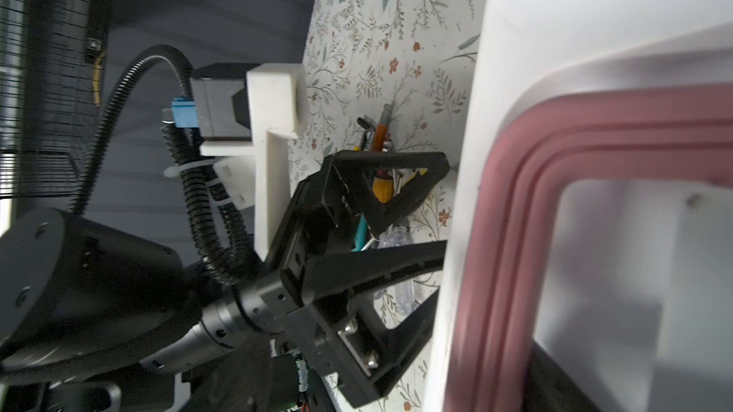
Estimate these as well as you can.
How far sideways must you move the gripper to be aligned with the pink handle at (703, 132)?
60 mm right, more or less.
